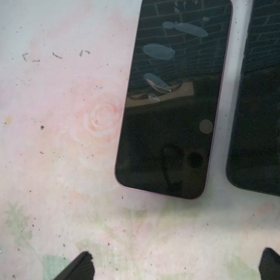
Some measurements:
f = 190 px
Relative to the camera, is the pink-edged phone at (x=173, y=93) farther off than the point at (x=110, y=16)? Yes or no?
no

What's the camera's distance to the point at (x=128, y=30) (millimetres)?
~168 millimetres

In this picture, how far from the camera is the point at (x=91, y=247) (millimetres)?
~155 millimetres

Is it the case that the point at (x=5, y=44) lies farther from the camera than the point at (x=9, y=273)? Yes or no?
yes

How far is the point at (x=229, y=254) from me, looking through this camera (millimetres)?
~126 millimetres

